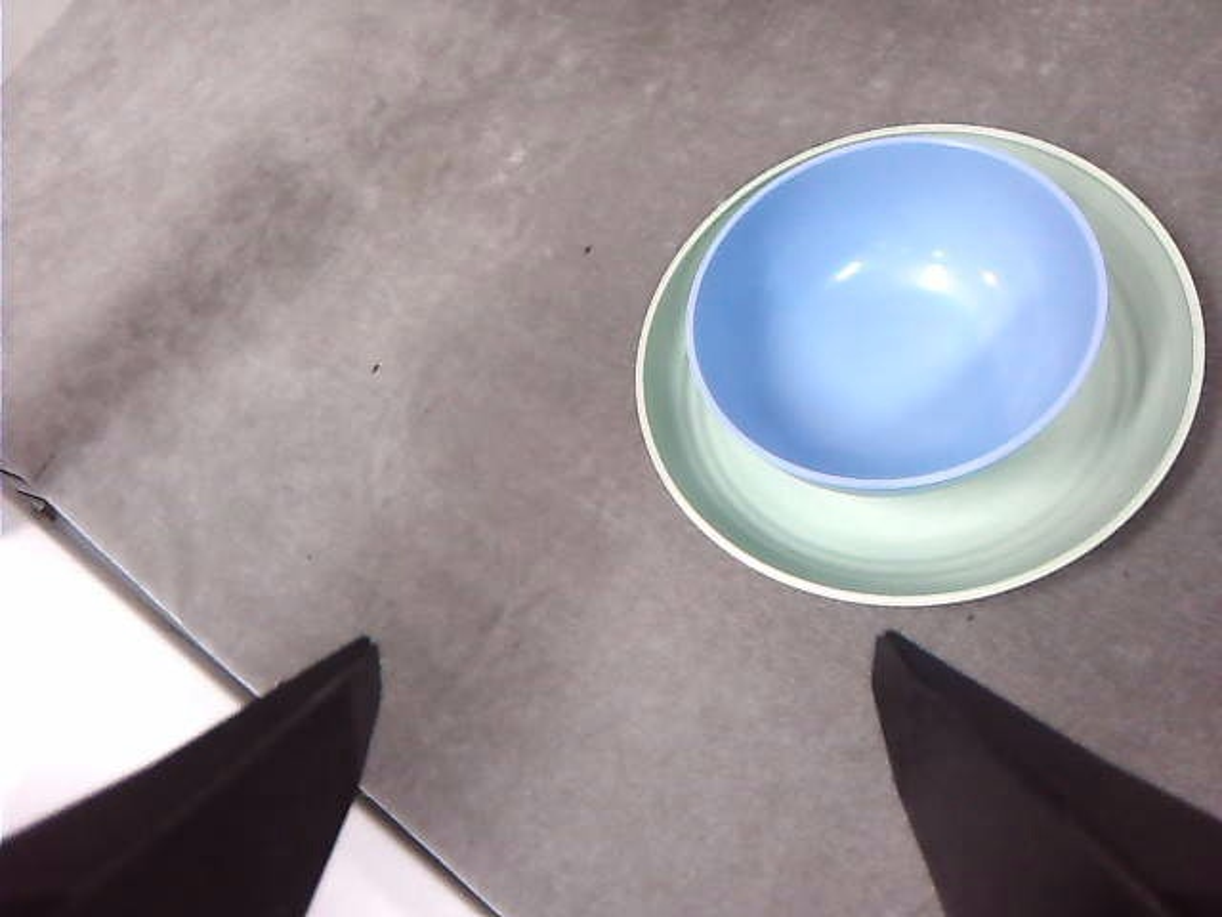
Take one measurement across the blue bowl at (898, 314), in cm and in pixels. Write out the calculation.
True span ≈ 14.1 cm
Opposite edges: (688, 313), (1104, 313)
Span in pixels = 1104 - 688 = 416 px
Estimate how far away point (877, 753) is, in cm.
29.6
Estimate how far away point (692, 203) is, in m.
0.415
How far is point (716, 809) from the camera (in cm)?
30.6
